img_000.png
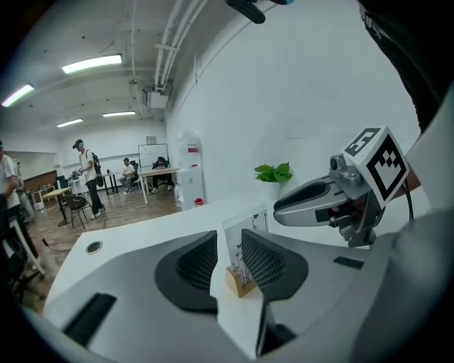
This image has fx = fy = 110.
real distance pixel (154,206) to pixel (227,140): 214 cm
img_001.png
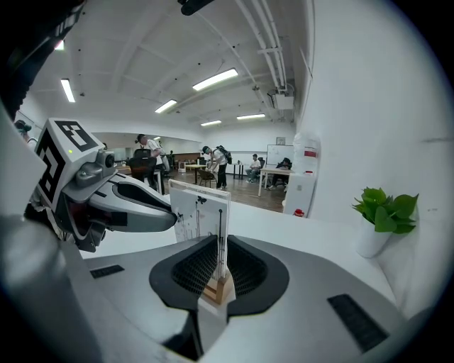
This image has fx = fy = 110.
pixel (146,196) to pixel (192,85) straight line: 403 cm
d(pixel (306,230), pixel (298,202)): 89 cm
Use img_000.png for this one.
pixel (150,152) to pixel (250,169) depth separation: 271 cm
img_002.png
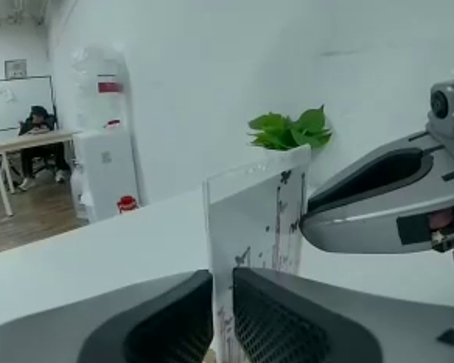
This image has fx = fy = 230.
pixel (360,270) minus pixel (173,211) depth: -14 cm
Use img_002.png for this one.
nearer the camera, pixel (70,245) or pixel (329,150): pixel (70,245)
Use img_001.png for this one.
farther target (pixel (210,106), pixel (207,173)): pixel (210,106)
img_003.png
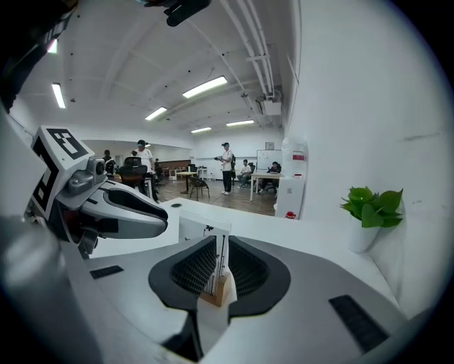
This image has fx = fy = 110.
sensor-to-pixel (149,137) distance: 393 cm
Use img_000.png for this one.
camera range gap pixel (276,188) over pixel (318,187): 35 cm
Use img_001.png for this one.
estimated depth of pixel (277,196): 270 cm
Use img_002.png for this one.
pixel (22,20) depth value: 284 cm
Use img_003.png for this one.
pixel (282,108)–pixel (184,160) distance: 464 cm
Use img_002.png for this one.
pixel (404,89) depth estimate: 37 cm
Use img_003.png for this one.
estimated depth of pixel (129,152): 434 cm
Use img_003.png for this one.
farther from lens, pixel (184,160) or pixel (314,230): pixel (184,160)
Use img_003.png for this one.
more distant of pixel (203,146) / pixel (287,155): pixel (203,146)
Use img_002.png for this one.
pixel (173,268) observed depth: 32 cm
